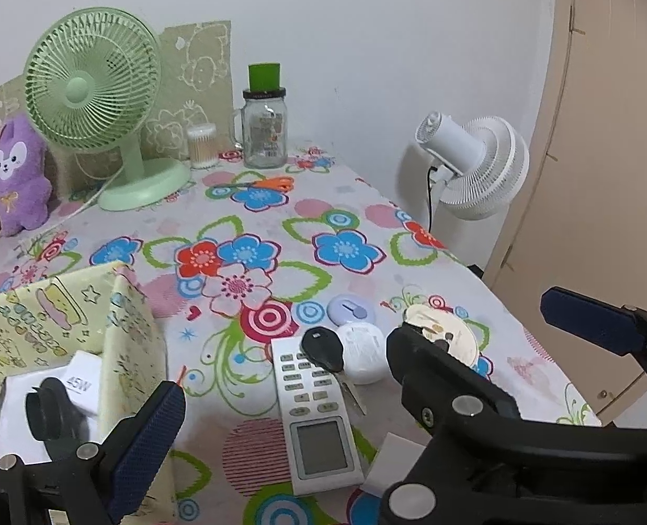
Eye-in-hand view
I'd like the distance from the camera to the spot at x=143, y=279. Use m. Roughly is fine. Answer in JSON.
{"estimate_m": 0.31}
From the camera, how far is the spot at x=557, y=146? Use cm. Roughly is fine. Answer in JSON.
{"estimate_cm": 87}
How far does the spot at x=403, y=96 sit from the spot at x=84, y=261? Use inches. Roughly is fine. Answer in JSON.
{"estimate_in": 30}
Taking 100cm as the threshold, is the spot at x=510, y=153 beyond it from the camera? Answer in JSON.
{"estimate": false}
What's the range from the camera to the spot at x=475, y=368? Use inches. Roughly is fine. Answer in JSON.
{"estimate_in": 10}
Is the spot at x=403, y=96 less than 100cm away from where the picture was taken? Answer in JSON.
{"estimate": true}
